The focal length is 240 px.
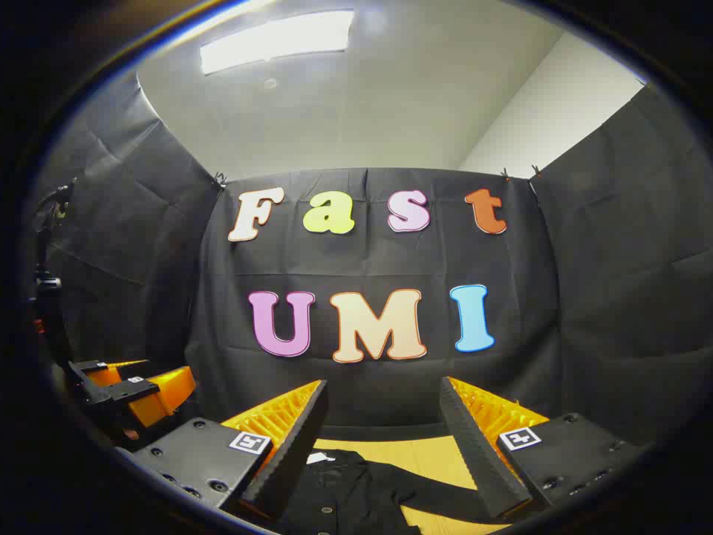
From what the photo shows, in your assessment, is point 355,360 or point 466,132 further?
point 466,132

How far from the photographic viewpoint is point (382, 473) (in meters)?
0.391

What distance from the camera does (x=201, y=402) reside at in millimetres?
833

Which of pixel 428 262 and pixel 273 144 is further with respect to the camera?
pixel 273 144

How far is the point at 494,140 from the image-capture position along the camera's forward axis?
1.778m

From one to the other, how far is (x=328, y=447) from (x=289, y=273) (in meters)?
0.800

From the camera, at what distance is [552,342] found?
2.703 feet

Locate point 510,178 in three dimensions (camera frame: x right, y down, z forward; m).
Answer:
(0.958, -0.679, 1.254)

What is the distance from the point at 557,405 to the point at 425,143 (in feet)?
8.901

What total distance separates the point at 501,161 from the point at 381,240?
1.563m

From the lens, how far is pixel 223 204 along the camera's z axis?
121.3 centimetres

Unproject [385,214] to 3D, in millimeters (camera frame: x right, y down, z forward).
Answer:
(134, -292, 1149)

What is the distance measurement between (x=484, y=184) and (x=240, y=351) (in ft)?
5.244

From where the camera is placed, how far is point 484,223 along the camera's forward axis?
43.37 inches

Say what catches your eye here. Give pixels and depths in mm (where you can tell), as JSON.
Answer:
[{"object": "table", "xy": [428, 458], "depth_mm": 473}, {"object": "dark stand", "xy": [49, 298]}]

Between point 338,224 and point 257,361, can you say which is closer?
point 257,361

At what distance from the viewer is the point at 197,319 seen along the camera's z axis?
974mm

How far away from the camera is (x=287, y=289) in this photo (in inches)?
39.97
